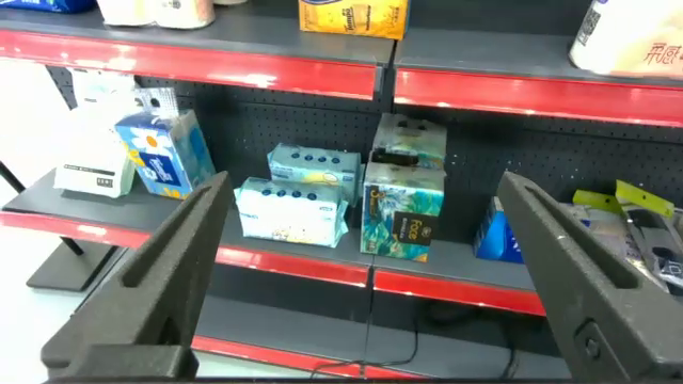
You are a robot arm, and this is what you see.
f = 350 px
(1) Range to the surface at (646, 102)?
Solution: Measured from the camera, the surface at (646, 102) is 38.1 centimeters away.
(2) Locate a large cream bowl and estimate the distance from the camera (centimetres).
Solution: I can't tell, because I don't see any large cream bowl.
